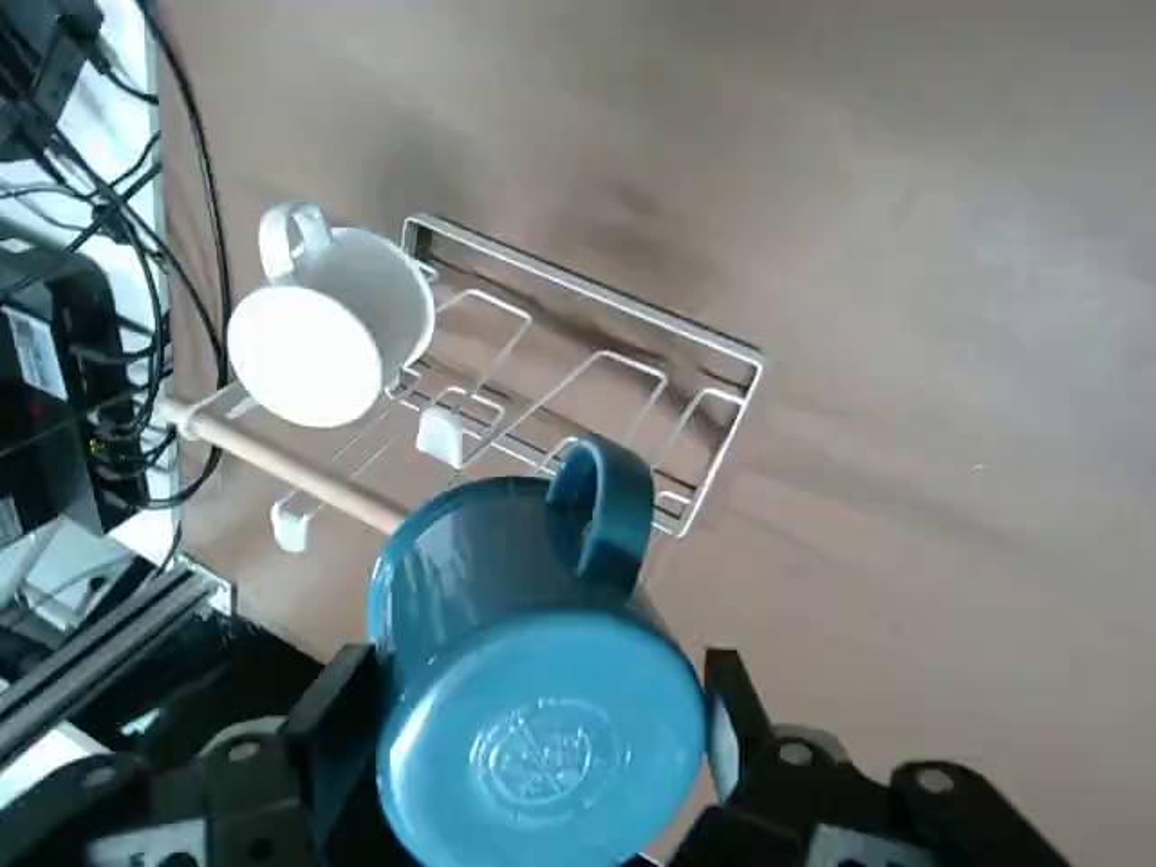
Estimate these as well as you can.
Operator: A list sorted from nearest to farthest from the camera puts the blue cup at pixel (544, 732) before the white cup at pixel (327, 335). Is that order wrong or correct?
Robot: Correct.
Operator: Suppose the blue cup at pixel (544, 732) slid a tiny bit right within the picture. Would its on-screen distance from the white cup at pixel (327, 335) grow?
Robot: Yes.
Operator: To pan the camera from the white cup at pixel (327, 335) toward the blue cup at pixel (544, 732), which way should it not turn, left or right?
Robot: Left.
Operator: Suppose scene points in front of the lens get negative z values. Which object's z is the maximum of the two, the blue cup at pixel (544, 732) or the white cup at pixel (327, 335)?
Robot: The blue cup.
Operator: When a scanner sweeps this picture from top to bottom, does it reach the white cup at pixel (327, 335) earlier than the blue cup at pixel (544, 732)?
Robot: Yes.
